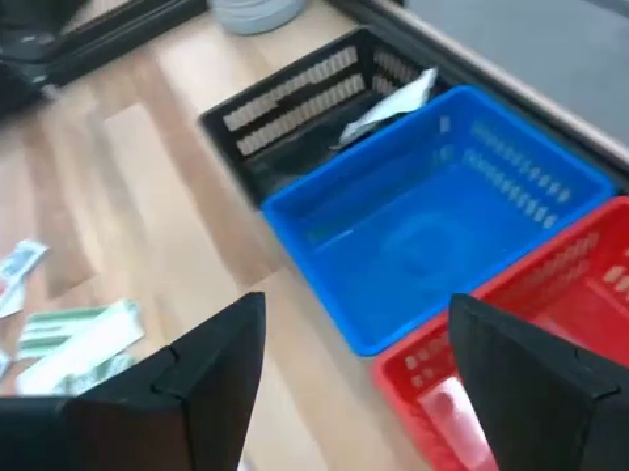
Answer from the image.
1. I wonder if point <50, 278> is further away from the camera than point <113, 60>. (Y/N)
N
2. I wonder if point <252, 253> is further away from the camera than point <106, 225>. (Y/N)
N
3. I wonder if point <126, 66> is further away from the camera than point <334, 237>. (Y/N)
Y
